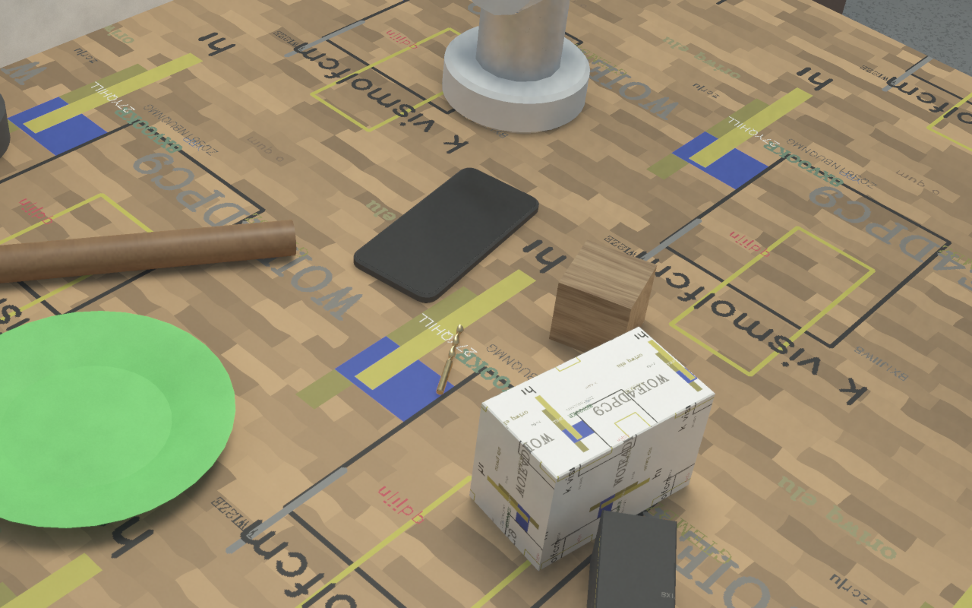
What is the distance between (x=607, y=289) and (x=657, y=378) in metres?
0.115

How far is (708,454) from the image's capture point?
87.2 centimetres

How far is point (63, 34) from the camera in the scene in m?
1.142

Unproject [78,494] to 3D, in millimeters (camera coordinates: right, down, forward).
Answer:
(-231, 108, 792)

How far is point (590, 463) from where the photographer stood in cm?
75.2

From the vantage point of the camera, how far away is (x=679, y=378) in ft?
2.633

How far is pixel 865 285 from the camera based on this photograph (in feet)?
3.316

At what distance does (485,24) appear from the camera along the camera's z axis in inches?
42.93

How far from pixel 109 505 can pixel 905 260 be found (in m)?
0.600

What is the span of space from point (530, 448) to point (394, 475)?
0.384ft

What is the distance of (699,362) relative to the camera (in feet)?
3.063

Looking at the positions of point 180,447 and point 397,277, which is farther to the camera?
point 397,277

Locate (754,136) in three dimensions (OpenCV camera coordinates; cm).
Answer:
(22.0, -13.7, 114.1)

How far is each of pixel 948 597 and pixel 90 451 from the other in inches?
19.95

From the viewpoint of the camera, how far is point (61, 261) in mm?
919

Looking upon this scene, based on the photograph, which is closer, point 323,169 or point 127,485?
point 127,485

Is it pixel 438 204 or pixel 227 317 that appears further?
pixel 438 204
